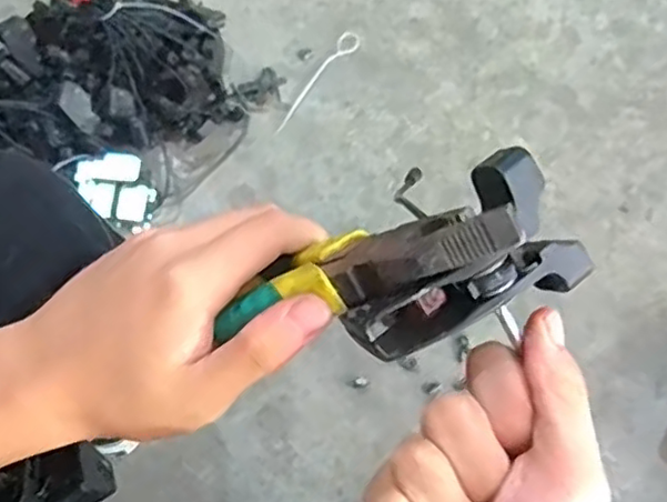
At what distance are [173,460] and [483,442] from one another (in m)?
0.658

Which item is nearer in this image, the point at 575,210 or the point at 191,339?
the point at 191,339

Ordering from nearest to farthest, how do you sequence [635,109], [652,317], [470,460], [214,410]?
[470,460]
[214,410]
[652,317]
[635,109]

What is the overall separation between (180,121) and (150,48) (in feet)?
0.321

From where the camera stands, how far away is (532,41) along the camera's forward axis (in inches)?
40.63

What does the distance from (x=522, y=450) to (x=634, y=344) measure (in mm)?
735

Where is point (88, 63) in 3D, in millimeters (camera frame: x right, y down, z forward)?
(-325, -244, 919)

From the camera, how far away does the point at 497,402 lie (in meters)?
0.230

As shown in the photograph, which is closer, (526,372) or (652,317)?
(526,372)

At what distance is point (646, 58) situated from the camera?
3.377 ft

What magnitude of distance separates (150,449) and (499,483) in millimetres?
669

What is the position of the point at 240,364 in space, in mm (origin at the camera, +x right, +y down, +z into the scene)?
(-33, 40, 237)

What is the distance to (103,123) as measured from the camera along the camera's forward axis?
89.4cm

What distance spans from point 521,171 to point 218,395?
4.95 inches

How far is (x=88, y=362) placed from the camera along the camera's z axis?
0.243 meters

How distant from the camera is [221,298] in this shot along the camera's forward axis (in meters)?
0.250

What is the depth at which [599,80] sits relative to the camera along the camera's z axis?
1014 mm

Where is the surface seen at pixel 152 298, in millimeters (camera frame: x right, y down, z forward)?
(-65, 17, 243)

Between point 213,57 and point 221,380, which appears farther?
point 213,57

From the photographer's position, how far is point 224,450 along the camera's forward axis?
817mm

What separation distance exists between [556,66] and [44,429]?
3.017ft

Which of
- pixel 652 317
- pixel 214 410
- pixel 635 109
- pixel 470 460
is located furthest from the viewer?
pixel 635 109

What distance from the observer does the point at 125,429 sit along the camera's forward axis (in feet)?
0.839
